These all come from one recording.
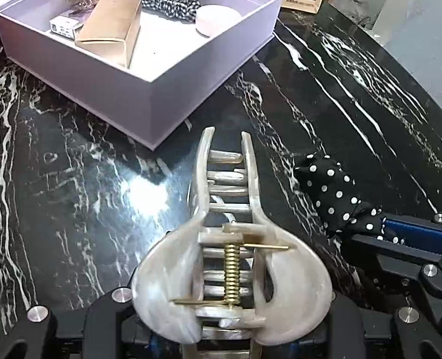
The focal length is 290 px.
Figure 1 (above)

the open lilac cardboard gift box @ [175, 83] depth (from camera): 17.5 centimeters
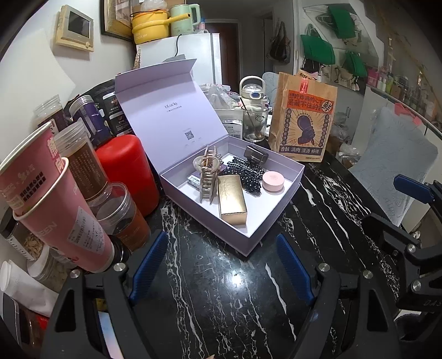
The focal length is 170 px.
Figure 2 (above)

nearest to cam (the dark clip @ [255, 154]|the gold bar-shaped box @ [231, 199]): The gold bar-shaped box
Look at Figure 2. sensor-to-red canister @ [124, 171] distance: 24.6 centimeters
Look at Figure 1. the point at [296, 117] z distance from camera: 24.0 centimeters
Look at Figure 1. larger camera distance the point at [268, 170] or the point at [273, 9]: The point at [273, 9]
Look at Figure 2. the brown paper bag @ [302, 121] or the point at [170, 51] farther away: The point at [170, 51]
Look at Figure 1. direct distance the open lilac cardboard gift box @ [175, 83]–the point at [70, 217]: 10.7 centimeters
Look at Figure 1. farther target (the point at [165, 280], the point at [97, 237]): The point at [97, 237]
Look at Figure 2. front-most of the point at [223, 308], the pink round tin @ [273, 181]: The point at [223, 308]
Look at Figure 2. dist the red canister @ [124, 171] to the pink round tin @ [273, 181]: 29.3 centimeters
